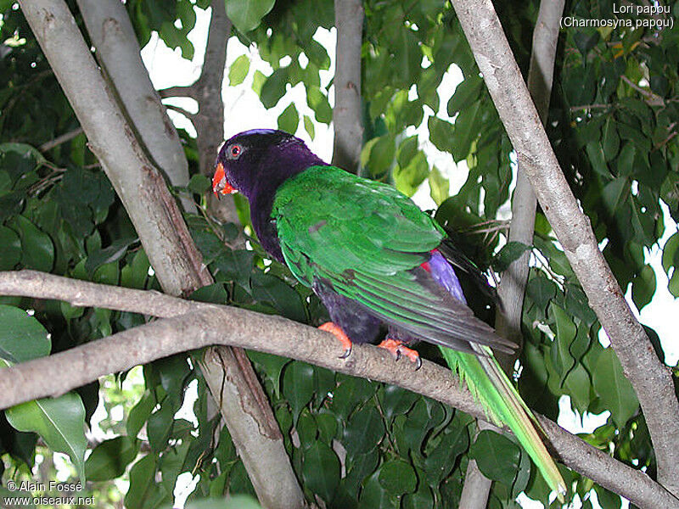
1. Quick check: width of the parrot, in mm? Return JSON.
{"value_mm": 87}
